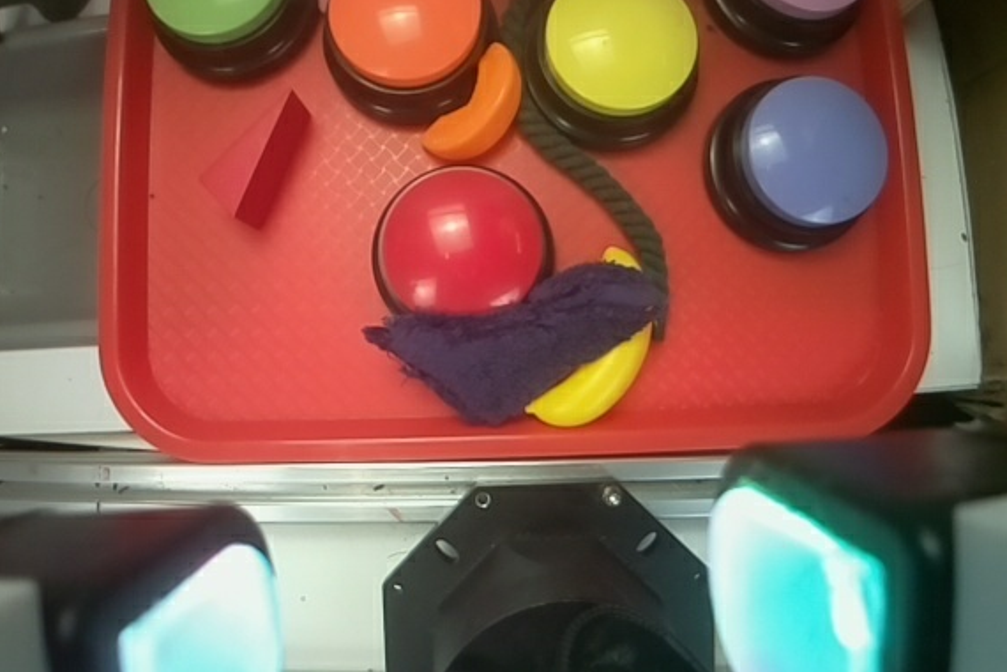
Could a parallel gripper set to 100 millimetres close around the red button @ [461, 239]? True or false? true
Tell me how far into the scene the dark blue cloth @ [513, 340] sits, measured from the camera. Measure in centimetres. 24.5 centimetres
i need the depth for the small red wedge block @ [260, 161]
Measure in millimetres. 265 millimetres
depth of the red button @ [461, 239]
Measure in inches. 10.0 inches
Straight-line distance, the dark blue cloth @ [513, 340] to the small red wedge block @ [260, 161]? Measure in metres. 0.143 metres
